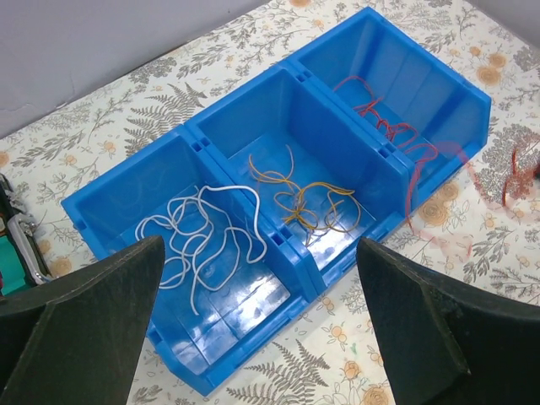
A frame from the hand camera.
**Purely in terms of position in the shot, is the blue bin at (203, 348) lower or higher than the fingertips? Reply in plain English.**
In the shot, the blue bin at (203, 348) appears lower than the fingertips.

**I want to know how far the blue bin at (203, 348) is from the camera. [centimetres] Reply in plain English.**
Estimated at 38.4 centimetres.

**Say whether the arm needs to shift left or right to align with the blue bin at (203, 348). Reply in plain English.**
Confirmed: left.

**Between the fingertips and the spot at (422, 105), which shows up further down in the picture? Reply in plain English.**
In the picture, the fingertips appear further down.

